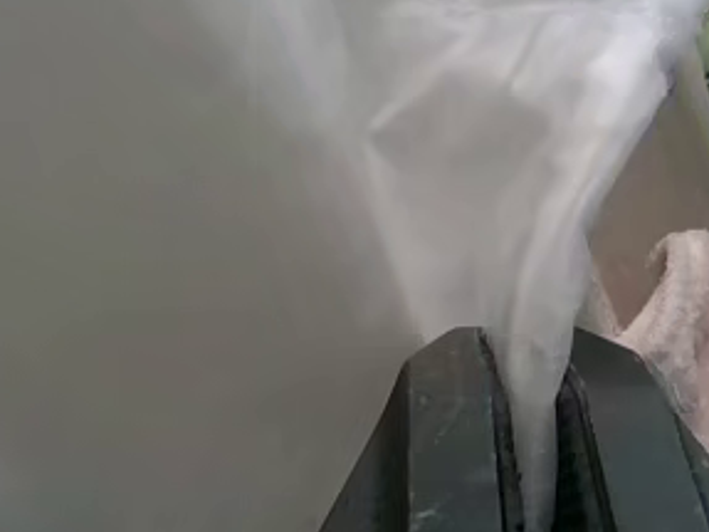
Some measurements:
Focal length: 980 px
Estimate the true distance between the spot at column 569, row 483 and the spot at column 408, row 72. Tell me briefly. Looks like 0.061 m.
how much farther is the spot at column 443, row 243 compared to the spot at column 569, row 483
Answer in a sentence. The gap is 0.032 m.
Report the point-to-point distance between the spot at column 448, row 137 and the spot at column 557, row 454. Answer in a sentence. It comes to 0.045 m.
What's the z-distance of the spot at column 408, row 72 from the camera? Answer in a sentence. Its depth is about 0.117 m.
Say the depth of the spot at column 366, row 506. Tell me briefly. Estimated at 0.070 m.
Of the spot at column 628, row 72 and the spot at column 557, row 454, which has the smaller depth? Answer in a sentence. The spot at column 557, row 454 is closest.
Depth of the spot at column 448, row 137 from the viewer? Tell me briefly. Roughly 0.110 m.
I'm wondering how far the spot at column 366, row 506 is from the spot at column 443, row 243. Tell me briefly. Roughly 0.040 m.
